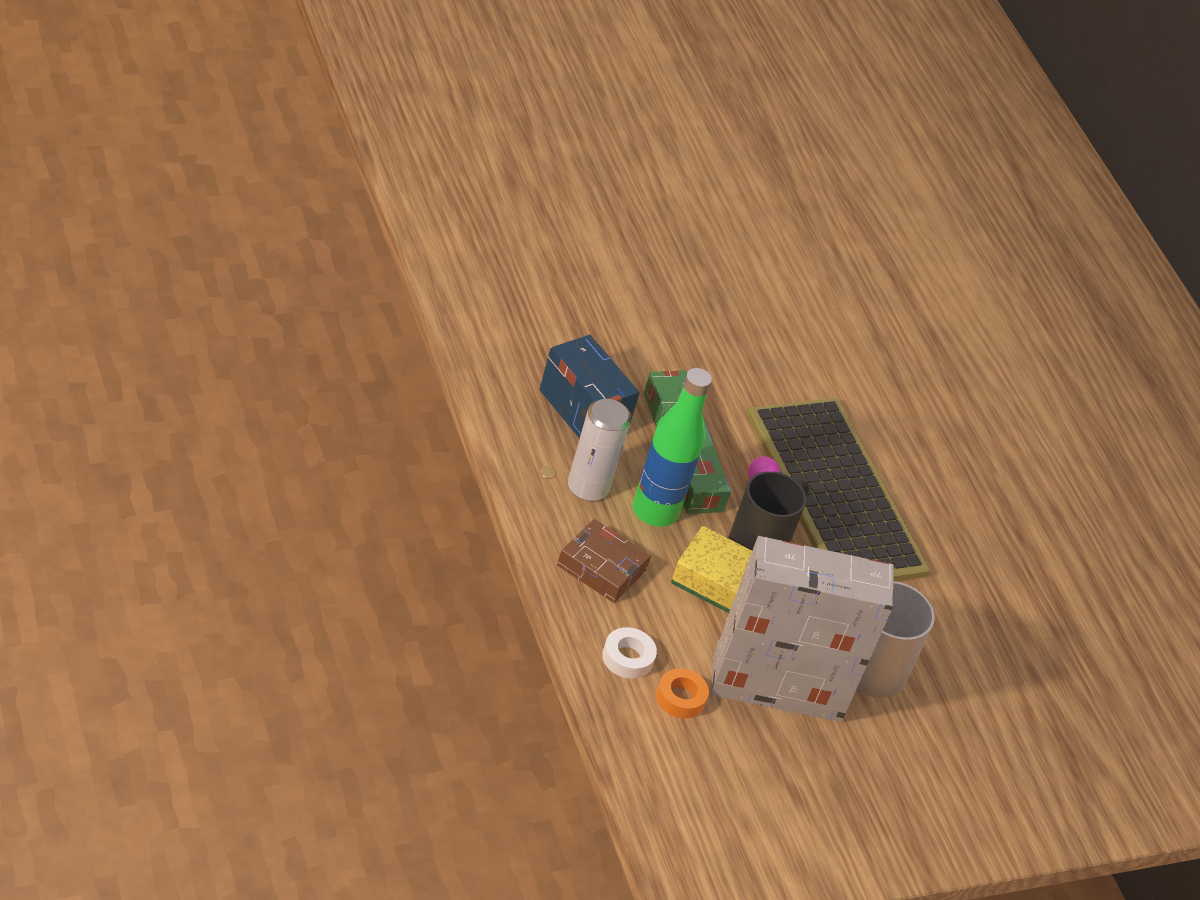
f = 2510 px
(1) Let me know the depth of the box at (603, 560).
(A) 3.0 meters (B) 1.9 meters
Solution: A
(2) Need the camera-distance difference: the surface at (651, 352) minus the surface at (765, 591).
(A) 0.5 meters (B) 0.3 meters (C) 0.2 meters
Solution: A
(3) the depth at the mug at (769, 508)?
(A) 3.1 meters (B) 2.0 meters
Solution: A
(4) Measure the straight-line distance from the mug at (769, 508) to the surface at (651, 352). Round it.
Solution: 0.3 meters
